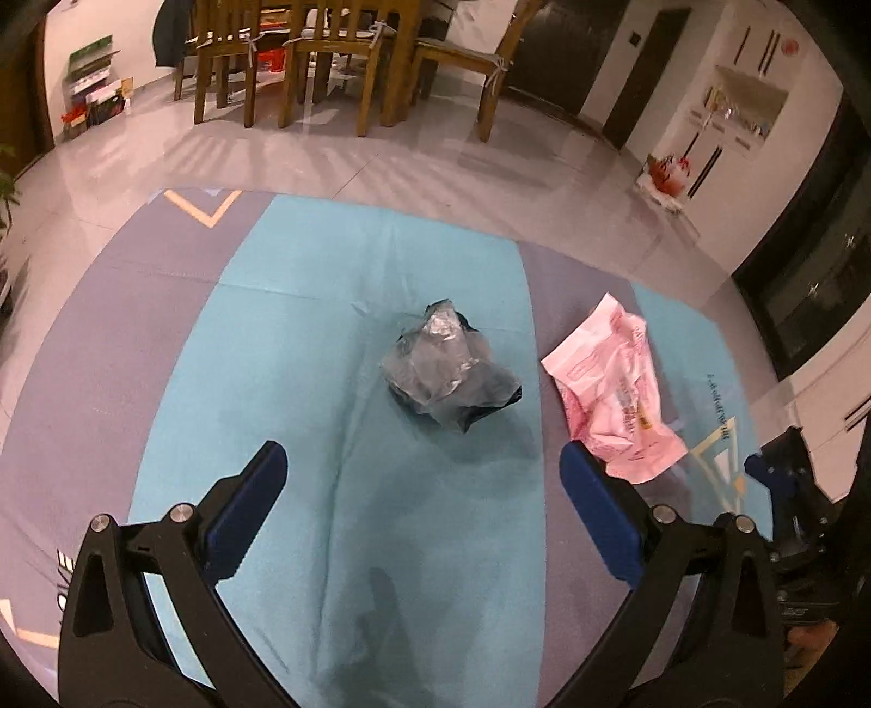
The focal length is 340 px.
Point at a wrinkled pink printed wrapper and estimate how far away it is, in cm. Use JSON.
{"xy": [618, 390], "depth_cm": 19.3}
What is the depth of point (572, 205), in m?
1.188
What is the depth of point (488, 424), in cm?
20.4
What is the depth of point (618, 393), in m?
0.191
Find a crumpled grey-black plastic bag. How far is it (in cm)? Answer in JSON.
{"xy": [449, 373], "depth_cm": 17.1}
